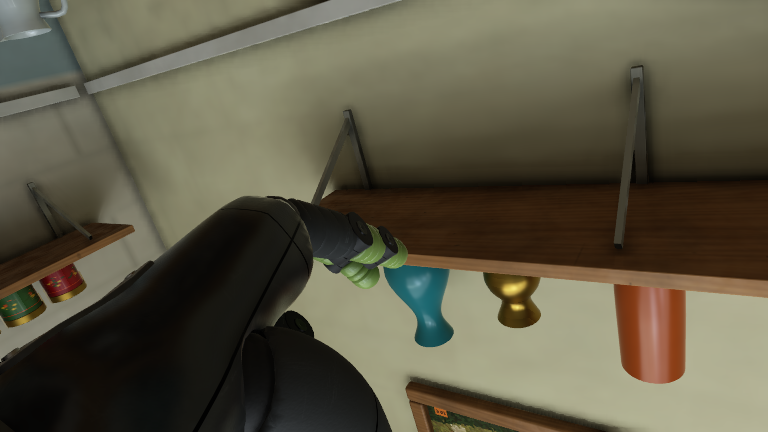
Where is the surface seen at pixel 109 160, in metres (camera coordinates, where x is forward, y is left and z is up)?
(1.550, 0.899, 0.182)

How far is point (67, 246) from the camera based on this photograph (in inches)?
51.73

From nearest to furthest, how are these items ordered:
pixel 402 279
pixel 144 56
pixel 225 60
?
pixel 402 279 → pixel 225 60 → pixel 144 56

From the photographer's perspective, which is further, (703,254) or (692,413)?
(692,413)

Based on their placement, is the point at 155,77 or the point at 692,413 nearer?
the point at 692,413

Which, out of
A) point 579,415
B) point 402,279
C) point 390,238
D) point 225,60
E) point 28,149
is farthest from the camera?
point 28,149

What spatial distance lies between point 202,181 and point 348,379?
1399 millimetres

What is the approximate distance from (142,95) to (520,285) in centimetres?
118.9

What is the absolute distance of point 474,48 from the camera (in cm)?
78.5

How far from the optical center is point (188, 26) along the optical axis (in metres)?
1.131

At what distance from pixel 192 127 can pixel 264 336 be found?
52.12 inches

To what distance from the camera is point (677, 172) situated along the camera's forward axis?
2.309 feet

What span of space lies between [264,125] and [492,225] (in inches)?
25.91

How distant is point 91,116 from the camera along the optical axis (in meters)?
1.504

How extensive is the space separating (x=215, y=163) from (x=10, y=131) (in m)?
0.591

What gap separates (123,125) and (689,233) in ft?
5.034

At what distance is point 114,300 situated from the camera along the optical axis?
0.090 meters

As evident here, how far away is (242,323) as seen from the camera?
0.095 m

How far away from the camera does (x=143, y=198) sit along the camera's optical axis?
1.634m

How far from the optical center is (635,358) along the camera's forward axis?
676 mm

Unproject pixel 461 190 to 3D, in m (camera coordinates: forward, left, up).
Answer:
(0.896, -0.147, 0.048)

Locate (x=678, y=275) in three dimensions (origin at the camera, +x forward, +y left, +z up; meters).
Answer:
(0.510, -0.317, -0.064)

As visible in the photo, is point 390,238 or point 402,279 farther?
point 402,279
